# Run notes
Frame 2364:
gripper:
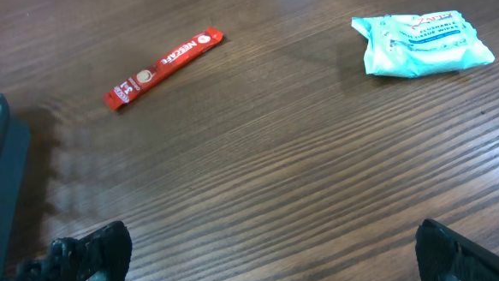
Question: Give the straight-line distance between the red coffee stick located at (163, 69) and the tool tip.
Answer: About 28.4 centimetres.

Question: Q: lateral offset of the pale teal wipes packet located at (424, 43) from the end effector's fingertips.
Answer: Estimate: 14.7 centimetres to the right.

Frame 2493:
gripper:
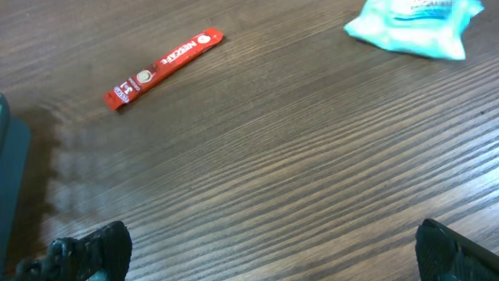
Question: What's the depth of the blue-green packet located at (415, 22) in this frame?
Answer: 28.5 centimetres.

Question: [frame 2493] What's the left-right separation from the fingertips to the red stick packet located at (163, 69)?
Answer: Just about 12.9 centimetres to the left.

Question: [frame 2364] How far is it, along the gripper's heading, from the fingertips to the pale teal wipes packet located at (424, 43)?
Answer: Around 21.3 centimetres to go.

